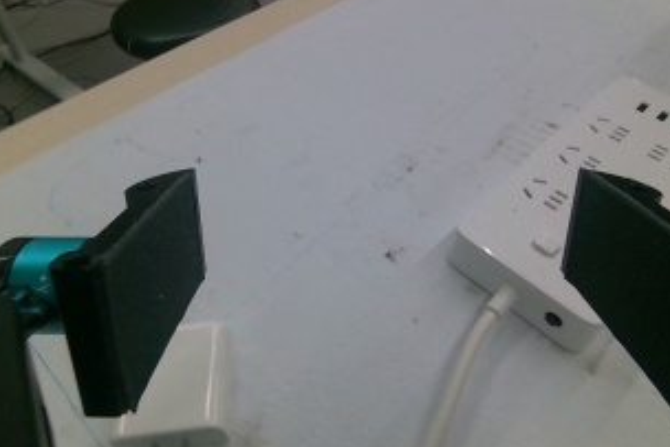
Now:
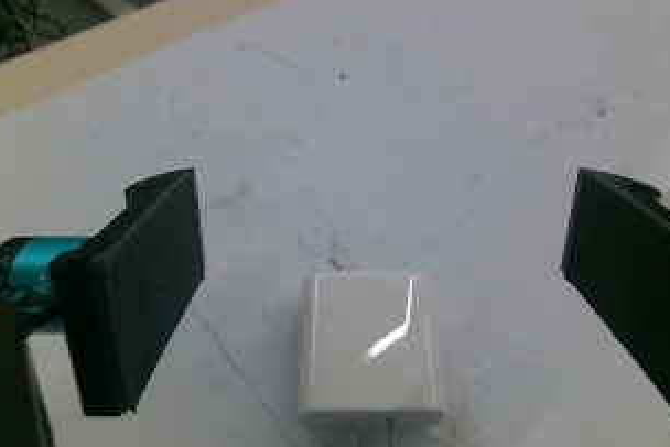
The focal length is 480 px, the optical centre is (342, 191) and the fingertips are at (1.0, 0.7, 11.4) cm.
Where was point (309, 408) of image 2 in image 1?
[120, 435]
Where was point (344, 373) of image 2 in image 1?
[150, 405]
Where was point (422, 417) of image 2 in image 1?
[208, 434]
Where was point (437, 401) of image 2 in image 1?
[219, 419]
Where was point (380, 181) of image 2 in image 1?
[219, 247]
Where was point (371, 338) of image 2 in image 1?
[177, 375]
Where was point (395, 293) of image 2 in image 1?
[204, 340]
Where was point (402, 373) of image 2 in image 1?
[193, 400]
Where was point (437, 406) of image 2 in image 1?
[218, 423]
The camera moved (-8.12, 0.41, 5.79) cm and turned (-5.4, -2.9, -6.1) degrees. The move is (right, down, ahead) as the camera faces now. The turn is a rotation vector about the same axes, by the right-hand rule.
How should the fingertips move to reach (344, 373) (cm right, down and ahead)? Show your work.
Same point in image 1: (150, 405)
Lens distortion: small
Without the rotation = (150, 405) rotated by (5.4, 2.9, 6.1) degrees = (166, 330)
Parallax in x = 166 - 344 = -178 px
Pixels from centre = 166 - 342 = -176 px
Depth = (focal length * move right - pixels from centre * move ahead) / parallax = (480 * (-8.12) - (-176) * 5.79) / (-178) = (-3897.6 - (-1019.04)) / (-178) = -2878.56 / (-178) = 16.2 cm
Right of the camera = (x - centre x) * depth / focal length = (344 - 342) * 16.2 / 480 = 0.1 cm
Down from the camera = (y - centre y) * depth / focal length = (373 - 191) * 16.2 / 480 = 6.1 cm
Offset = (right, down, depth) - fingertips = (0.1, 6.1, 16.2) - (1.0, 0.7, 11.4) = (-0.9, 5.4, 4.8) cm
If I closed now, would that point be between the fingertips? no
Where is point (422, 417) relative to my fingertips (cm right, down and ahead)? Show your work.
Same point in image 1: (208, 434)
Lens distortion: small
Without the rotation = (208, 434) rotated by (5.4, 2.9, 6.1) degrees = (217, 364)
Parallax in x = 217 - 422 = -205 px
Pixels from centre = 217 - 342 = -125 px
Depth = (focal length * move right - pixels from centre * move ahead) / parallax = (480 * (-8.12) - (-125) * 5.79) / (-205) = (-3897.6 - (-723.75)) / (-205) = -3173.85 / (-205) = 15.5 cm
Right of the camera = (x - centre x) * depth / focal length = (422 - 342) * 15.5 / 480 = 2.6 cm
Down from the camera = (y - centre y) * depth / focal length = (417 - 191) * 15.5 / 480 = 7.3 cm
Offset = (right, down, depth) - fingertips = (2.6, 7.3, 15.5) - (1.0, 0.7, 11.4) = (1.6, 6.6, 4.1) cm
If I closed now, would that point be between the fingertips? no
